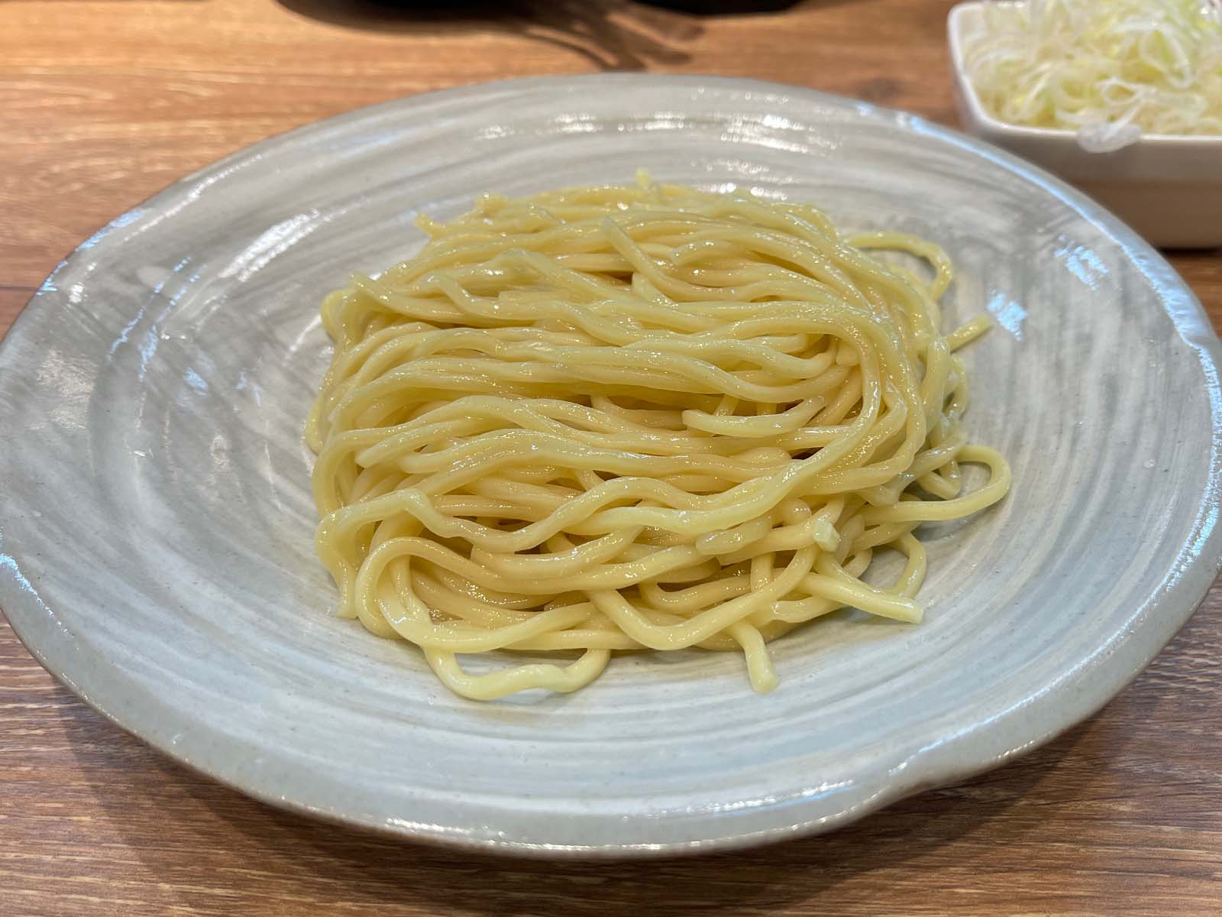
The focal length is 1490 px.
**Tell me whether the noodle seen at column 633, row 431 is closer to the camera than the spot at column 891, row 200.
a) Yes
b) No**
a

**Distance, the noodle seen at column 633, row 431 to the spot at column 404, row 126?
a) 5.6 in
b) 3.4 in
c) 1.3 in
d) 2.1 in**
a

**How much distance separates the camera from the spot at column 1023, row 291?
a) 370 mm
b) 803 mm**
a

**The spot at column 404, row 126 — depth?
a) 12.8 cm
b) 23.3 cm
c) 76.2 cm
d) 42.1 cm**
d

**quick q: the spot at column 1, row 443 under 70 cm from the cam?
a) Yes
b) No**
a

